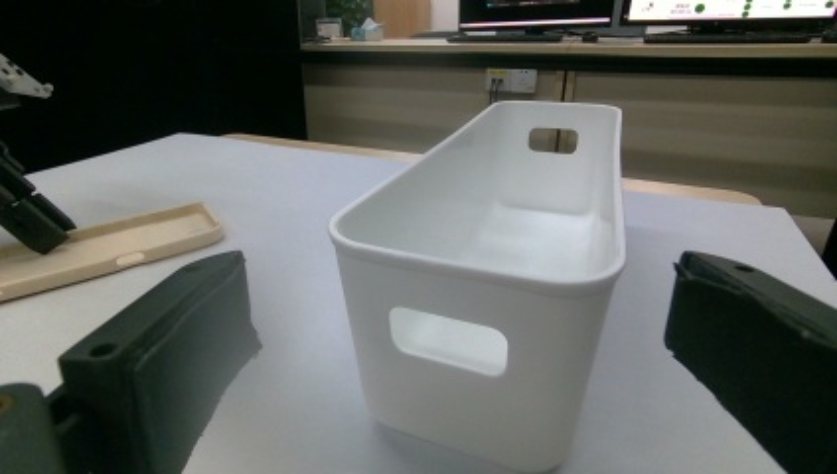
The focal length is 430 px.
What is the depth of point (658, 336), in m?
0.245
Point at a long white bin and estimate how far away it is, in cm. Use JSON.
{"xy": [480, 241], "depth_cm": 33.8}
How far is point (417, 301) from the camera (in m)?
0.142
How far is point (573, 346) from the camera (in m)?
0.130
